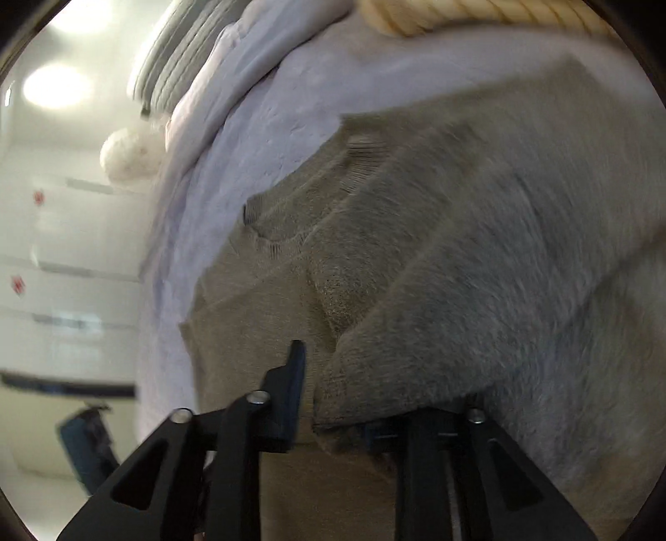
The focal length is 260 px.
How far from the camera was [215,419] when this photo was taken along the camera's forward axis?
0.240 ft

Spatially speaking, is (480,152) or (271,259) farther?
(271,259)

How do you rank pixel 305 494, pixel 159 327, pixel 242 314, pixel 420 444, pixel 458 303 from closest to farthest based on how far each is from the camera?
pixel 420 444 → pixel 458 303 → pixel 305 494 → pixel 242 314 → pixel 159 327

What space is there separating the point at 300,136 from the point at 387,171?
5.13 inches

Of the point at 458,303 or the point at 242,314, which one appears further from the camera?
the point at 242,314

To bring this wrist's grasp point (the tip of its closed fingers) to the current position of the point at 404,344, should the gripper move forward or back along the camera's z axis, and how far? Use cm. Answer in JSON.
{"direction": "back", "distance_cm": 4.5}

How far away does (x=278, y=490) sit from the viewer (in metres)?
0.17

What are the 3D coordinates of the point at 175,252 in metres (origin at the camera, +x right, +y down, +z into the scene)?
(-0.313, -0.063, 0.463)

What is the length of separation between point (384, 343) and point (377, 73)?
197 mm

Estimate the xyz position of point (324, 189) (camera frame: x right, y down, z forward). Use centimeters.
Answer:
(-0.1, -6.4, 16.8)

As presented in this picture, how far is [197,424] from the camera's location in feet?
0.23

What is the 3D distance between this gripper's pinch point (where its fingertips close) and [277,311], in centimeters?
7.7

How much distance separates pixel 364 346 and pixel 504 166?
93 millimetres

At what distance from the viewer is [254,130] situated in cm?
29.8

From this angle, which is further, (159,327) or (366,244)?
(159,327)

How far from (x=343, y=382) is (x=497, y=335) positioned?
59mm

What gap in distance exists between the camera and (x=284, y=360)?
183 millimetres

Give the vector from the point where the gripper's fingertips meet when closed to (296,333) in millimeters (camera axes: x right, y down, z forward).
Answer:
(-22, -2, 46)

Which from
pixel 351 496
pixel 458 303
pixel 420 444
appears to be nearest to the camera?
pixel 420 444

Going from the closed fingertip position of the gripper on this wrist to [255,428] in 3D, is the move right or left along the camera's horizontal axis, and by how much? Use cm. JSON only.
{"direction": "left", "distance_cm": 2.3}

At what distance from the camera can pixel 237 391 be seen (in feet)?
0.75

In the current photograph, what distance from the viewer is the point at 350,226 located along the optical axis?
13.4cm

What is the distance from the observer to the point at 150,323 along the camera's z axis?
604mm

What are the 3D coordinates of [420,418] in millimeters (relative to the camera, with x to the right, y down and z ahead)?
(29, 42, 68)

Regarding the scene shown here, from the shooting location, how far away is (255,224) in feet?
0.76

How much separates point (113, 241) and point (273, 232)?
83.81 inches

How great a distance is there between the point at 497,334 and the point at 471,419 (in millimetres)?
31
